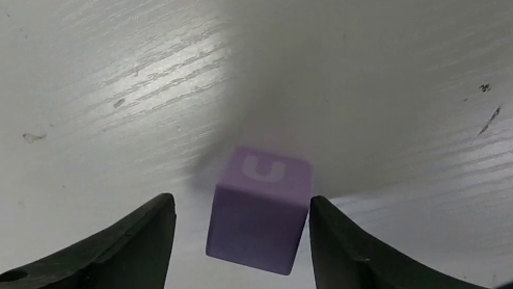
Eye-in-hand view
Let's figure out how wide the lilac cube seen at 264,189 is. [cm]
3 cm
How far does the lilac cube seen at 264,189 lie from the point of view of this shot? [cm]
13 cm
